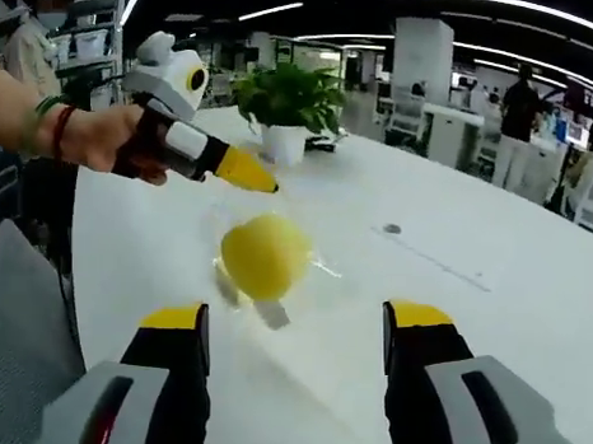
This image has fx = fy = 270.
Of the two, the white bench @ [498, 308] and the yellow block @ [264, 256], the one nearest the camera is the yellow block.
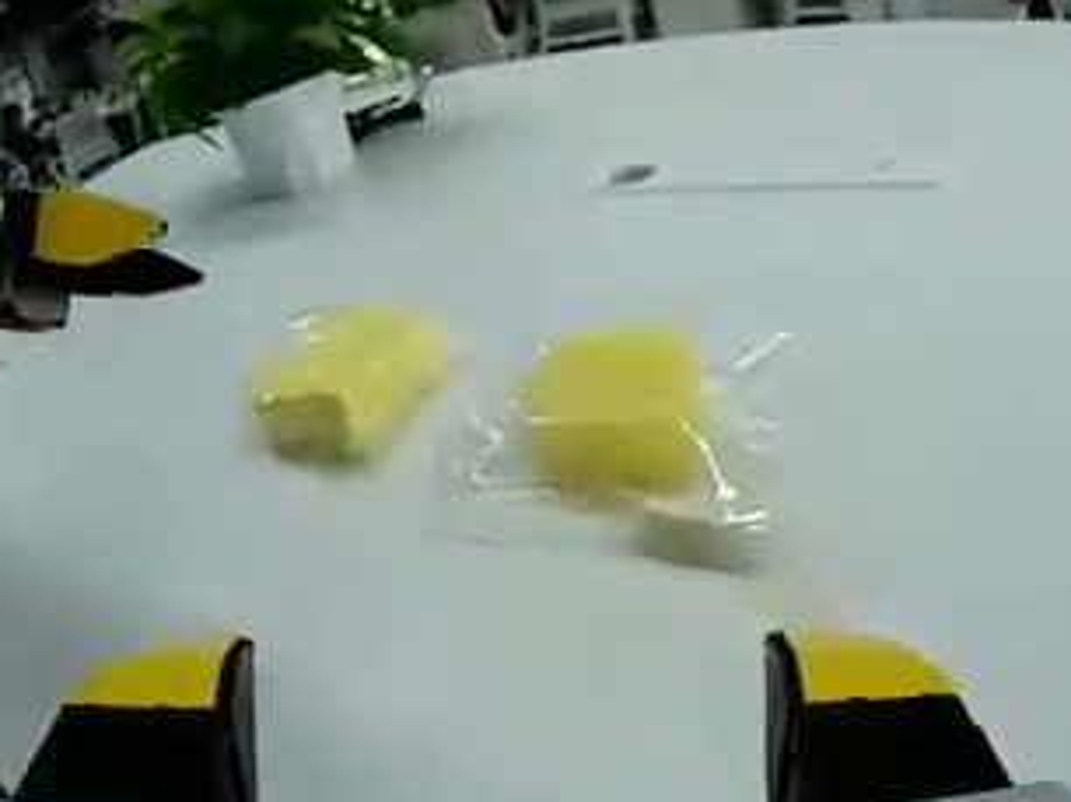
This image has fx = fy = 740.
Of the two, the rectangular block @ [348, 376] and the potted plant @ [281, 54], the one nearest the camera is the rectangular block.
